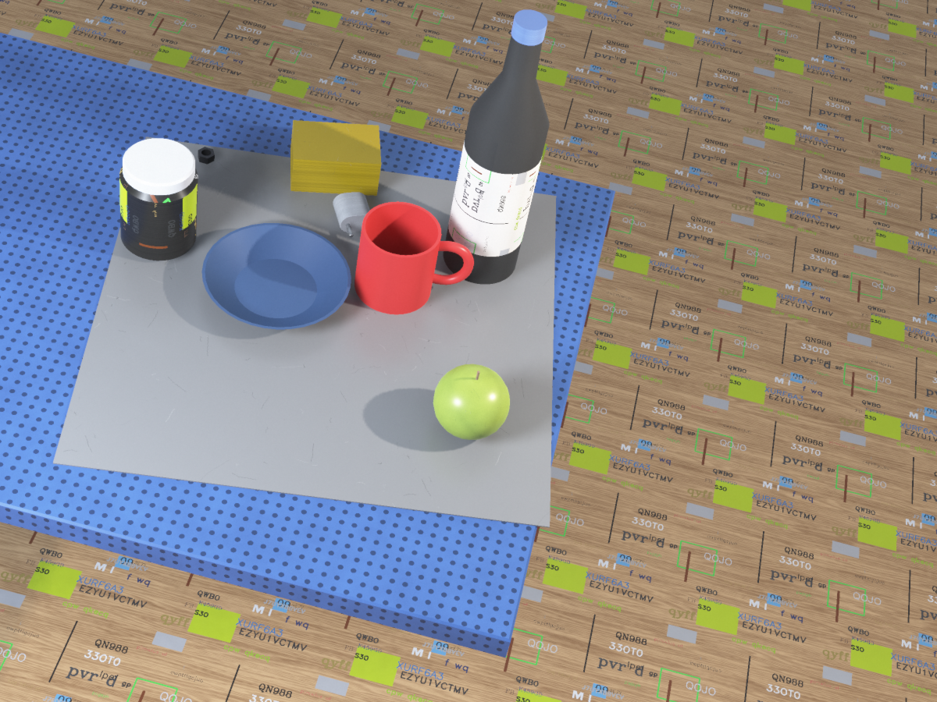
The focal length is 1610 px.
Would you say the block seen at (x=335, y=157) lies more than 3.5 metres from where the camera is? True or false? False.
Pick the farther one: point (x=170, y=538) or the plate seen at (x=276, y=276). The plate seen at (x=276, y=276).
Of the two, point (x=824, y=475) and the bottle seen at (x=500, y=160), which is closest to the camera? The bottle seen at (x=500, y=160).
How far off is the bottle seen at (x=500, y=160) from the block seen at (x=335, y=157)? ~0.23 metres.
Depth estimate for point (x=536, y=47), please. ~1.44 metres.
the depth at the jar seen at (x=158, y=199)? ~1.52 metres.
